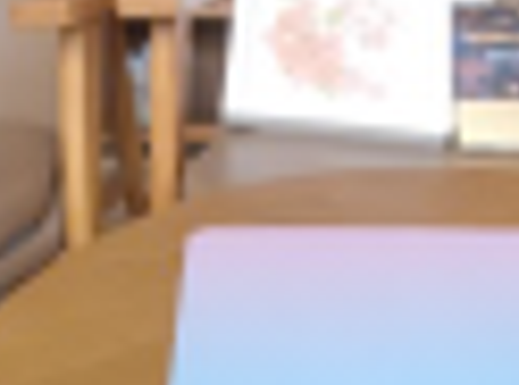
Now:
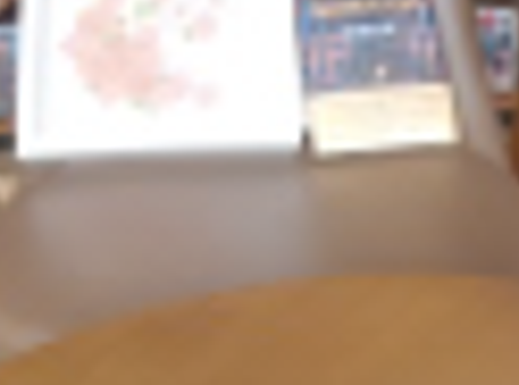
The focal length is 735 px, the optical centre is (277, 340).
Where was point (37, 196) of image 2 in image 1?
[237, 146]
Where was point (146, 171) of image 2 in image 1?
[325, 139]
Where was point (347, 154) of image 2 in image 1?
[485, 149]
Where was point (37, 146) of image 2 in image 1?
[240, 107]
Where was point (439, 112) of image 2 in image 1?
out of view
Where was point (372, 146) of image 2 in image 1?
[505, 145]
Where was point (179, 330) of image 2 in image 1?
[394, 178]
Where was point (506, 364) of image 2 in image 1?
out of view
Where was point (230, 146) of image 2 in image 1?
[392, 131]
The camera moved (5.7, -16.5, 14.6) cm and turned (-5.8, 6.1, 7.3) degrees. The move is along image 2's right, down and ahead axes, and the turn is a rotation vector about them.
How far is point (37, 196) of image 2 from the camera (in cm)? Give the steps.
Same point in image 1: (237, 146)
Lens distortion: too large to triangulate
Estimated depth ≈ 65.9 cm
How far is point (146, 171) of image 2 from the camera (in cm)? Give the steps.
Same point in image 1: (325, 139)
Lens distortion: too large to triangulate
Estimated depth ≈ 68.7 cm
